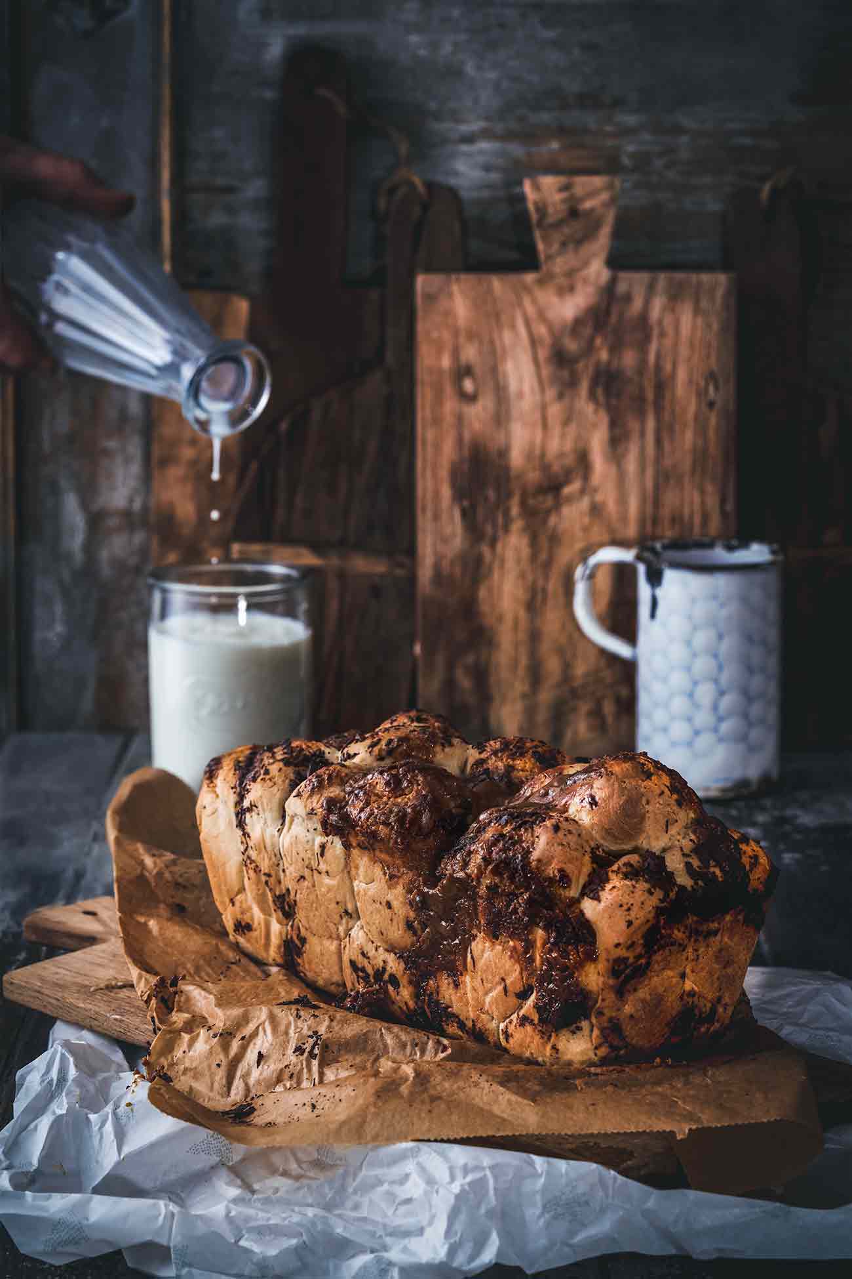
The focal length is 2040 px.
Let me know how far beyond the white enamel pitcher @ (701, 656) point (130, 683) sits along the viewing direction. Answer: 17.4 cm
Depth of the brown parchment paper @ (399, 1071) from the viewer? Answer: 73.4 cm
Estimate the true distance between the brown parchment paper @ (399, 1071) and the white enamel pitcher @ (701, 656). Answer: 38.5 cm
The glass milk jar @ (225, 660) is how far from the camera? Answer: 103.1 cm
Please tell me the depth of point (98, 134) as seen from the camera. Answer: 117.3 cm
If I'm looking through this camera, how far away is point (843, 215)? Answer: 118.1 cm
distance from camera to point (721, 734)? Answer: 106.2 cm
